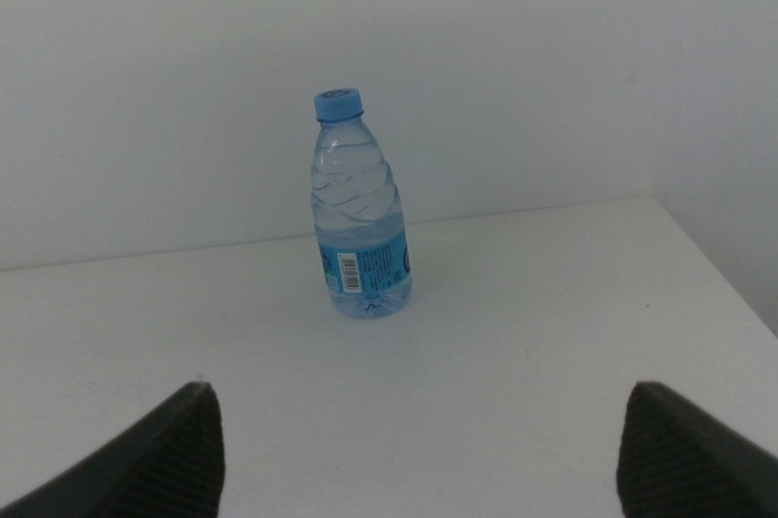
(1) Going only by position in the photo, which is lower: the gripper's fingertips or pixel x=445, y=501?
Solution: Pixel x=445, y=501 is lower in the photo.
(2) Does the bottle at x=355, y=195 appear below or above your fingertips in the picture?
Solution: The bottle at x=355, y=195 appears above the fingertips in the picture.
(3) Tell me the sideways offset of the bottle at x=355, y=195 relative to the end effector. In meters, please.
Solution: For the bottle at x=355, y=195: 0.029 m to the left.
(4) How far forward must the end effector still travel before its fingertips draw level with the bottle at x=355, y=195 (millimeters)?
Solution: 336 mm.
